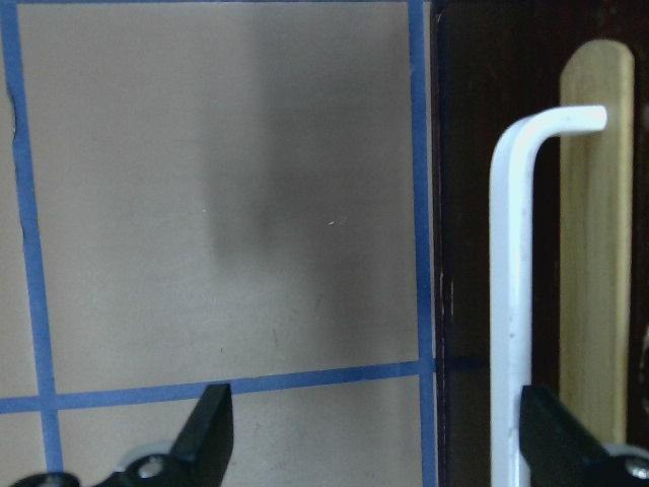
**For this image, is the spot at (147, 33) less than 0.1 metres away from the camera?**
No.

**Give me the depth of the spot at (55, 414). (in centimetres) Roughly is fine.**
The camera is 29 centimetres from the spot at (55, 414).

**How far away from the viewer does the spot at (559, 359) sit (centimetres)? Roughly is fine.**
The spot at (559, 359) sits about 17 centimetres away.

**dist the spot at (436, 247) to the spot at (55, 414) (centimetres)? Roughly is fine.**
Looks like 26 centimetres.

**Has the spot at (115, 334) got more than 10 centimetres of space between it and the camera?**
Yes.

